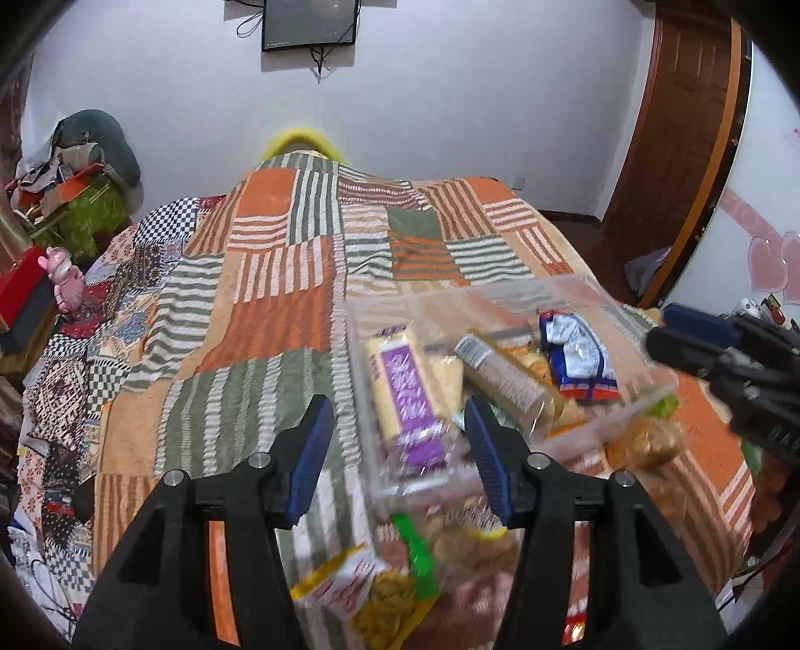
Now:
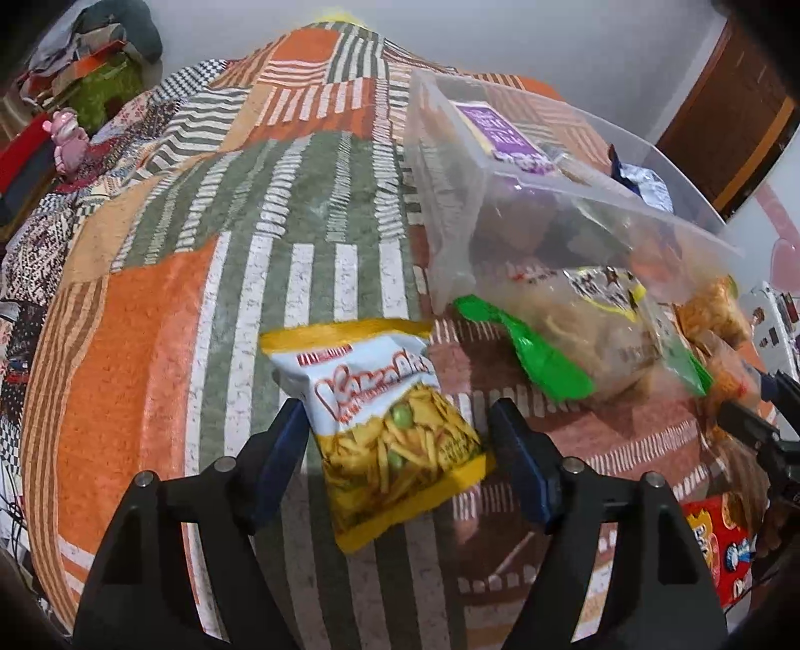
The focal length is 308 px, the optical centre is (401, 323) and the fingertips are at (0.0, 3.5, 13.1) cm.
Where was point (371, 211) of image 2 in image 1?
[335, 438]
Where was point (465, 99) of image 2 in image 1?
[392, 330]
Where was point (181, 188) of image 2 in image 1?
[190, 410]
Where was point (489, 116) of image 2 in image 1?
[406, 365]
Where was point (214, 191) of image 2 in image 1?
[218, 420]
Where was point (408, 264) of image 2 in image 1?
[364, 486]
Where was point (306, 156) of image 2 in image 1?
[280, 393]
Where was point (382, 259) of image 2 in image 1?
[348, 486]
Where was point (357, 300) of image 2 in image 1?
[337, 529]
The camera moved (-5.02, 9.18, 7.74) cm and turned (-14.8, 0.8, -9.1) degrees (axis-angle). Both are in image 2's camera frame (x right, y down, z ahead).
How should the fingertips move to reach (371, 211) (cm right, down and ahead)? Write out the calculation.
In image 1: (335, 438)
Lens distortion: too large to triangulate
Depth ≈ 18.0 cm
Right of the camera ≈ -1.9 cm
Down from the camera ≈ -6.9 cm
Offset = (right, down, depth) − fingertips = (-1.9, -6.9, 18.0) − (0.0, 3.5, 13.1) = (-1.9, -10.4, 4.9) cm
Between the fingers? no
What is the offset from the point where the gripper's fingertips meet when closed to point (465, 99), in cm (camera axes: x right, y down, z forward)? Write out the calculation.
In image 1: (392, 330)
Lens distortion: too large to triangulate
Depth ≈ 17.8 cm
Right of the camera ≈ 4.7 cm
Down from the camera ≈ -16.4 cm
Offset = (right, down, depth) − fingertips = (4.7, -16.4, 17.8) − (0.0, 3.5, 13.1) = (4.7, -19.9, 4.7) cm
Between the fingers? no
